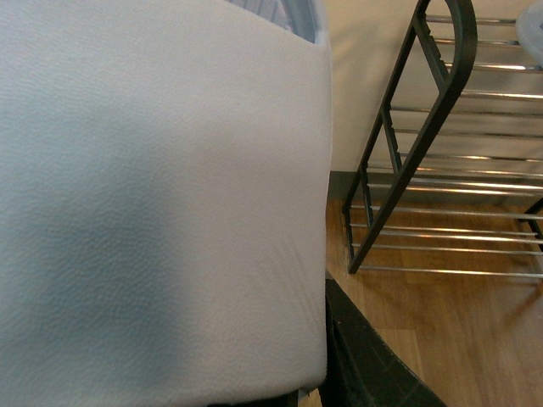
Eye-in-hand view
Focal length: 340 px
In this picture, how far from the camera is point (x=226, y=78)? No need to be exact.
64 millimeters.
Which is nearer to us in this shot, point (x=503, y=330) or point (x=131, y=322)?
Point (x=131, y=322).
Depth to point (x=476, y=365), please. No need to be exact.
611 millimeters.
distance from camera to point (x=226, y=253)? No need to be exact.
61 millimeters.
